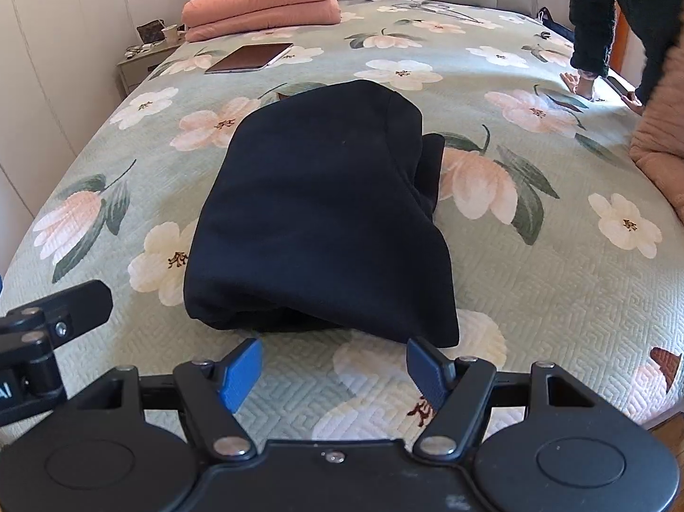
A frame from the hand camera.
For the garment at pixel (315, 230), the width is 23 cm.
